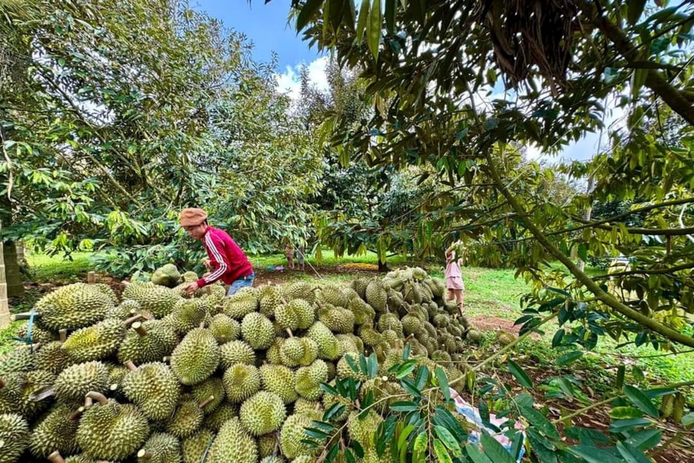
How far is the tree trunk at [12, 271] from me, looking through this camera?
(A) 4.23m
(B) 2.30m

A

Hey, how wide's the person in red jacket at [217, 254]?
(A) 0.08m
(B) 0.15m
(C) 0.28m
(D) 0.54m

D

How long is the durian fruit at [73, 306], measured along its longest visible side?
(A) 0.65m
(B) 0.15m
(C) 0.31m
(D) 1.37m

C

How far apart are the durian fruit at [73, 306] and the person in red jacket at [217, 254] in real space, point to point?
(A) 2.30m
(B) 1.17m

B

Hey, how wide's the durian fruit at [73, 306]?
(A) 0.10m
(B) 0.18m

B

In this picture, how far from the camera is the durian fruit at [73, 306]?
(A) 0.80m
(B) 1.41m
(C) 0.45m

B

